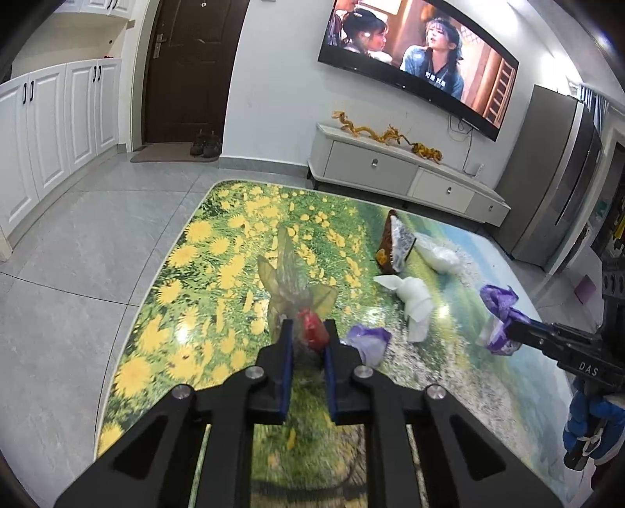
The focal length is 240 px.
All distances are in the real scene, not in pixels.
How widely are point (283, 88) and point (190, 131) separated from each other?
111.4cm

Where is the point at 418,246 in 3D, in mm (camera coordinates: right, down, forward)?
(152, -24, 311)

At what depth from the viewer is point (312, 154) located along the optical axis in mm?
1430

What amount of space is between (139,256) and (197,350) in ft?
2.94

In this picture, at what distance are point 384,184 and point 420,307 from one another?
1.37 m

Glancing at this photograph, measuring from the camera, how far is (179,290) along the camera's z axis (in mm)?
190

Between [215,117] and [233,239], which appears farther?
[215,117]

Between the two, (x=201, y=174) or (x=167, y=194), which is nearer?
(x=167, y=194)

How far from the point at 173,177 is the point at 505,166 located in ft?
9.27

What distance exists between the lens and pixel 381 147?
48.37 inches

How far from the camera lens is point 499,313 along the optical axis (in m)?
0.17

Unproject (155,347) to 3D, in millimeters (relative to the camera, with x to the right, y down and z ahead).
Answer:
(-116, 63, 146)

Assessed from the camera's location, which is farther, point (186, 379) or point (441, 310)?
point (441, 310)

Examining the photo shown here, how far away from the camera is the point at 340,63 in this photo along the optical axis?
40.56 inches

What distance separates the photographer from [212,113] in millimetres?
1683

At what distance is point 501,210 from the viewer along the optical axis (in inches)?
62.69

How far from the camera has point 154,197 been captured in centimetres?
112.7
